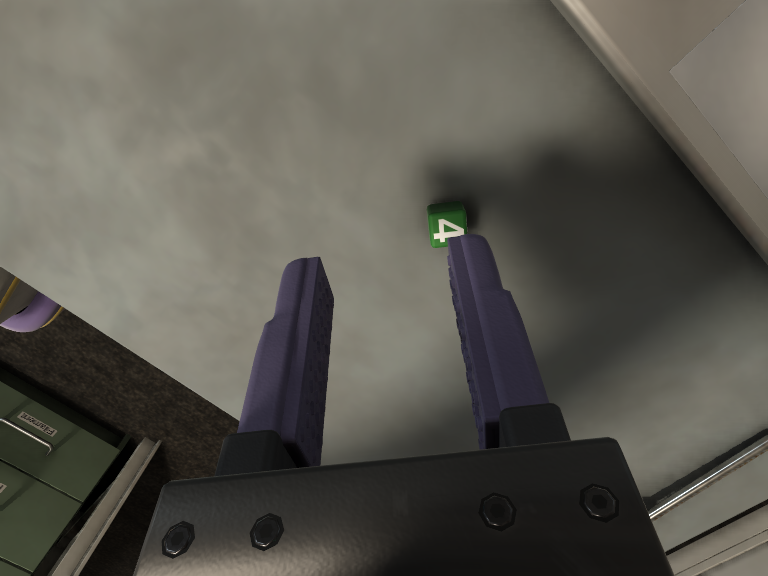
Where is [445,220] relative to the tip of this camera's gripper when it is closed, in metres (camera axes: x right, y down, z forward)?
(0.025, -0.023, 0.063)

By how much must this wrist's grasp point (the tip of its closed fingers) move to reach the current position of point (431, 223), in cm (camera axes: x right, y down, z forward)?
(1.9, -2.2, 6.4)

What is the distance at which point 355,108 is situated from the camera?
190mm

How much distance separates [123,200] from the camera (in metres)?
0.211

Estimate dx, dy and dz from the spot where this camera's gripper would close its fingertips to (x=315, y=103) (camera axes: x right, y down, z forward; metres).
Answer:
(-0.029, -0.070, 0.060)

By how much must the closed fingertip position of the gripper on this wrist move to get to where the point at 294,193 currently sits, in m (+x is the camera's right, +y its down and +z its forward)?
(-0.041, -0.037, 0.077)

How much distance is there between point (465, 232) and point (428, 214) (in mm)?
17

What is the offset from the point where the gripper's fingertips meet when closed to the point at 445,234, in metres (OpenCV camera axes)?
(0.025, -0.017, 0.066)

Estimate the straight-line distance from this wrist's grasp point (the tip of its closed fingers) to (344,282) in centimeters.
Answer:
9.8

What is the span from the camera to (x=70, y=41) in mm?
183

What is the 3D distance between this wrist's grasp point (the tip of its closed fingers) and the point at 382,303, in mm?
101

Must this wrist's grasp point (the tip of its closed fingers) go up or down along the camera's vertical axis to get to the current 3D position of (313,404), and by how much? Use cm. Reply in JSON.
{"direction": "down", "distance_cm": 3.0}

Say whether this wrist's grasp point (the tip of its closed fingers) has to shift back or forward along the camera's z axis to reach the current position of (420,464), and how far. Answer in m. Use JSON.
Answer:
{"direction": "back", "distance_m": 0.063}

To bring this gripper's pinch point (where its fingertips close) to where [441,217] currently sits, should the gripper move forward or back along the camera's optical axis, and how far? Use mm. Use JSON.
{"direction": "forward", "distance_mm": 63}

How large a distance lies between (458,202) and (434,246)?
0.87 inches

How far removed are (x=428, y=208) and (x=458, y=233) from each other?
0.058 feet

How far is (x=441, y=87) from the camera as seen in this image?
0.610ft

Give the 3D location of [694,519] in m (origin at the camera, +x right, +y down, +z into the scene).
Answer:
(0.194, 0.144, 0.291)

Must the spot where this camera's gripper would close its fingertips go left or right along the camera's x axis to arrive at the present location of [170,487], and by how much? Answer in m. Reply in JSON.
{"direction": "left", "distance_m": 0.034}

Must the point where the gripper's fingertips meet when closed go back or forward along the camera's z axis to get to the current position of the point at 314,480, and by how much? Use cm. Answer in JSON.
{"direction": "back", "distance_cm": 6.2}
